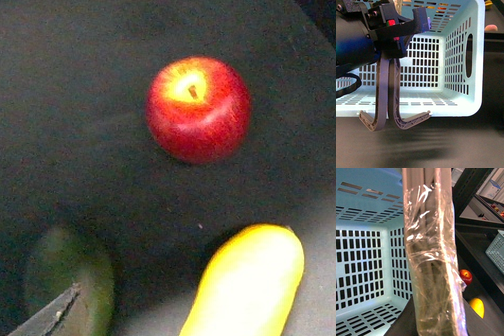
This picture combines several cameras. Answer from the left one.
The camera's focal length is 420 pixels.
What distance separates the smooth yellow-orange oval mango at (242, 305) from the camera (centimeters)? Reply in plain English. Roughly 25 centimeters.
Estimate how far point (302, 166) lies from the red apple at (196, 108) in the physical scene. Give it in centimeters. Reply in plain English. It comes to 10 centimeters.
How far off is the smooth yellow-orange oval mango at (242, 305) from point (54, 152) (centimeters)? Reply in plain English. Straight line: 22 centimeters.
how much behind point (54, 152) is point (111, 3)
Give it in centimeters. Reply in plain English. Estimated 8 centimeters.
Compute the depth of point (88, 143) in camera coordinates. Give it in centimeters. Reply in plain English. It's about 38 centimeters away.
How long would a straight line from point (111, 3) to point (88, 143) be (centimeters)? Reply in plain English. Best guess: 17 centimeters.
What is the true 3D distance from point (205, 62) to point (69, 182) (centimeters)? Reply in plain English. ~15 centimeters
